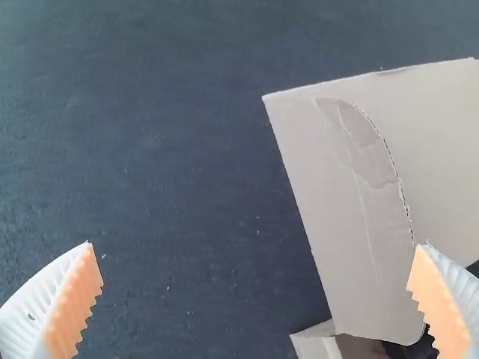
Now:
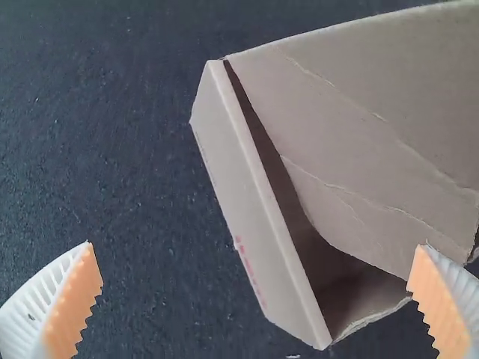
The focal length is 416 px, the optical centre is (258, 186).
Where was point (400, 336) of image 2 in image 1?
out of view
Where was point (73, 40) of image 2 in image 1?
[204, 234]
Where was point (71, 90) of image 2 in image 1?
[204, 286]
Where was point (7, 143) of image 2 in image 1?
[139, 323]
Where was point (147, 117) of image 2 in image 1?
[274, 320]
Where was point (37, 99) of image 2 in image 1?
[169, 287]
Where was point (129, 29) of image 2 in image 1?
[259, 231]
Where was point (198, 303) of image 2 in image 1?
out of view
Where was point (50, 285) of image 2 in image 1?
on the gripper
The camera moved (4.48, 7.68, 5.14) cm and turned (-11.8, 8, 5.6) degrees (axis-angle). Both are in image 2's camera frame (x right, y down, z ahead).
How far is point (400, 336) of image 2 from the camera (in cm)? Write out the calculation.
Match in image 1: out of view, so can't triangulate
Estimated depth ≈ 25.4 cm
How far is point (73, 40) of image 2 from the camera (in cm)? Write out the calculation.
Match in image 1: (204, 234)
Lens distortion: too large to triangulate
Estimated depth ≈ 23.1 cm
